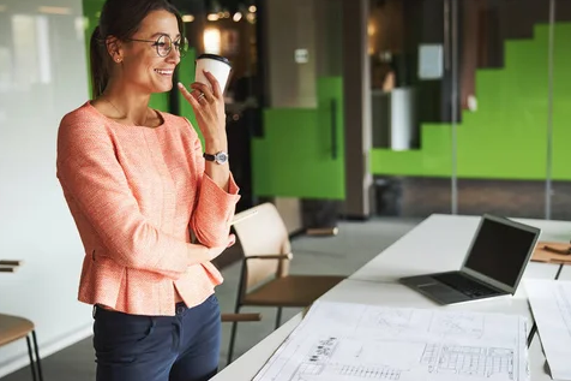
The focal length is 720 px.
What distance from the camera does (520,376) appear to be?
1.59 meters

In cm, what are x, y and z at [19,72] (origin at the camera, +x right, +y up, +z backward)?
(-142, 63, -379)

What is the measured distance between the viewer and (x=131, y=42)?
1619 mm

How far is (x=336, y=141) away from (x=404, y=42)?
0.95m

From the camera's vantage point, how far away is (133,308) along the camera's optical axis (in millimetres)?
1577

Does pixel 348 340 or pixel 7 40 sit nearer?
pixel 348 340

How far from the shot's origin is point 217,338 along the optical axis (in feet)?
5.95

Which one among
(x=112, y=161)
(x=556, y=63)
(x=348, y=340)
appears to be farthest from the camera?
(x=556, y=63)

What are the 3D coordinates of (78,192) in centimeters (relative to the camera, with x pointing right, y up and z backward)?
(-44, -1, -153)

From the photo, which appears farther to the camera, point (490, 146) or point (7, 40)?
point (490, 146)

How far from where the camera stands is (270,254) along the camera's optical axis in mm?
3558

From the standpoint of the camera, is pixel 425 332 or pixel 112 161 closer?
pixel 112 161

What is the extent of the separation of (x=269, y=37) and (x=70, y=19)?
194cm

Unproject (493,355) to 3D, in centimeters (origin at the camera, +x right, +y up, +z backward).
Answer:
(49, -39, -173)

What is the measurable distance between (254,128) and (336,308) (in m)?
3.75

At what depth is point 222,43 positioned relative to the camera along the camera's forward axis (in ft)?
17.5

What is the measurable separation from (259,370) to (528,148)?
429 centimetres

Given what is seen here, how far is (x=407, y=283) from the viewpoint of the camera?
95.9 inches

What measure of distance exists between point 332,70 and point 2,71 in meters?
2.90

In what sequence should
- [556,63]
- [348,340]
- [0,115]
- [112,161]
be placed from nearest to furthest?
[112,161], [348,340], [0,115], [556,63]

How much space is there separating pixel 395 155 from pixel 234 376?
14.6ft

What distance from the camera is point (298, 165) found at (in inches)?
231

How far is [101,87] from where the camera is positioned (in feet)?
5.65
